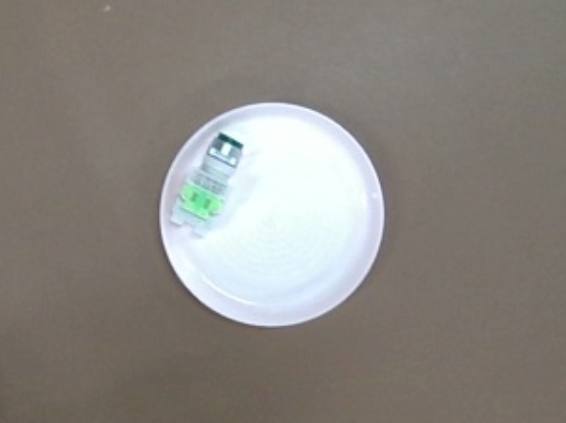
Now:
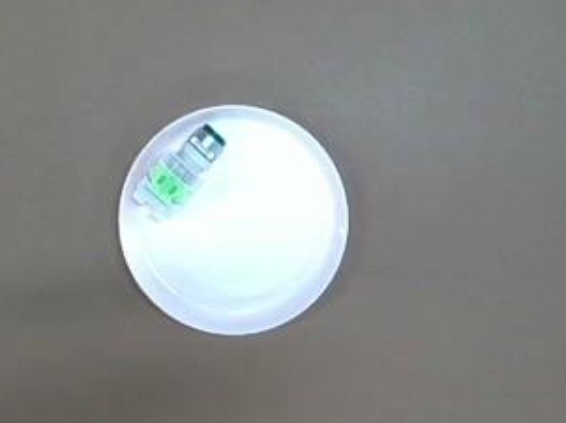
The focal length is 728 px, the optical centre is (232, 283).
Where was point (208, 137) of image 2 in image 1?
[226, 144]
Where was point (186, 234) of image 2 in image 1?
[231, 241]
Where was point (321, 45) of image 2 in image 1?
[305, 26]
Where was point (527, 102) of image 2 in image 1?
[518, 19]
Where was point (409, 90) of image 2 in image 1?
[401, 43]
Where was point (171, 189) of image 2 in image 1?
[205, 204]
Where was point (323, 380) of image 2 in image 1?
[399, 340]
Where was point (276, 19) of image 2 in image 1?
[256, 15]
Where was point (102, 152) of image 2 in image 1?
[130, 188]
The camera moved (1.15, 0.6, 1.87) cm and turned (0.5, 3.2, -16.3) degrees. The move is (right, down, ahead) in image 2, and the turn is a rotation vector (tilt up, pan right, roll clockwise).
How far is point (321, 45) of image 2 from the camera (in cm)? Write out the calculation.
Same point in image 1: (305, 26)
Lens distortion: small
Without the rotation = (305, 26) rotated by (-0.5, -3.2, 16.3) degrees = (332, 60)
Shift in y = 60 - 45 = 15 px
Pixels from centre = 60 - 283 = -223 px
Depth = (focal length * move down - pixels from centre * move ahead) / shift = (728 * 0.6 - (-223) * 1.87) / 15 = (436.8 - (-417.01)) / 15 = 853.81 / 15 = 56.9 cm
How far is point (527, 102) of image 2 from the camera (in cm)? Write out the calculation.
Same point in image 1: (518, 19)
Lens distortion: small
Without the rotation = (518, 19) rotated by (-0.5, -3.2, 16.3) degrees = (531, 115)
Shift in y = 115 - 102 = 13 px
Pixels from centre = 115 - 283 = -168 px
Depth = (focal length * move down - pixels from centre * move ahead) / shift = (728 * 0.6 - (-168) * 1.87) / 13 = (436.8 - (-314.16)) / 13 = 750.96 / 13 = 57.8 cm
